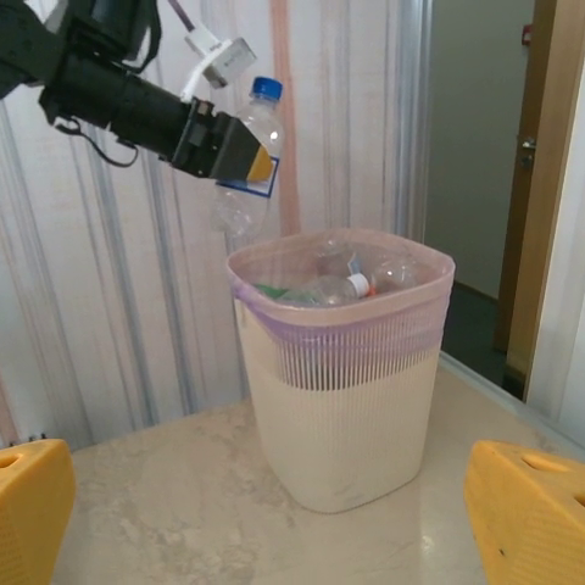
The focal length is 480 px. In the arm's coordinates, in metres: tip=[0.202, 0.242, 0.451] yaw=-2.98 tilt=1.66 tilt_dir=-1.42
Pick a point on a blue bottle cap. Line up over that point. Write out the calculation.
Blue bottle cap: pixel (266, 88)
Going straight down, the gripper lands: below the picture
Gap right in the picture ≈ 0.001 m
Gap up in the picture ≈ 0.435 m
Picture right, in the arm's axes = (cos(yaw), sin(yaw)) = (cos(-2.98), sin(-2.98)) = (-0.987, -0.161)
Picture up, in the arm's axes = (-sin(yaw), cos(yaw)) = (0.161, -0.987)
Move = gap right × picture right + gap up × picture up = 0.001 × (-0.987, -0.161) + 0.435 × (0.161, -0.987) = (0.069, -0.430) m
New position = tip + move = (0.202, 0.242) + (0.069, -0.430) = (0.271, -0.188) m
Length of the move = √(0.069² + (-0.430)²) = 0.436 m
Lined up before the move (within 0.02 m)? 0.436 ≥ 0.02, so no
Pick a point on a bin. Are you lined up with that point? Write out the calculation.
Bin: pixel (343, 374)
Going straight down, the gripper lands: below the picture
Gap right in the picture ≈ 0.066 m
Gap up in the picture ≈ 0.366 m
Picture right, in the arm's axes = (cos(yaw), sin(yaw)) = (cos(-2.98), sin(-2.98)) = (-0.987, -0.161)
Picture up, in the arm's axes = (-sin(yaw), cos(yaw)) = (0.161, -0.987)
Move = gap right × picture right + gap up × picture up = 0.066 × (-0.987, -0.161) + 0.366 × (0.161, -0.987) = (-0.006, -0.372) m
New position = tip + move = (0.202, 0.242) + (-0.006, -0.372) = (0.196, -0.130) m
Length of the move = √((-0.006)² + (-0.372)²) = 0.372 m
Lined up (within 0.02 m)? 0.372 ≥ 0.02, so no
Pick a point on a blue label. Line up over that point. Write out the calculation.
Blue label: pixel (256, 188)
Going straight down, the gripper lands: below the picture
Gap right in the picture ≈ -0.013 m
Gap up in the picture ≈ 0.408 m
Picture right, in the arm's axes = (cos(yaw), sin(yaw)) = (cos(-2.98), sin(-2.98)) = (-0.987, -0.161)
Picture up, in the arm's axes = (-sin(yaw), cos(yaw)) = (0.161, -0.987)
Move = gap right × picture right + gap up × picture up = -0.013 × (-0.987, -0.161) + 0.408 × (0.161, -0.987) = (0.079, -0.401) m
New position = tip + move = (0.202, 0.242) + (0.079, -0.401) = (0.281, -0.159) m
Length of the move = √(0.079² + (-0.401)²) = 0.409 m
Lined up before the move (within 0.02 m)? 0.409 ≥ 0.02, so no
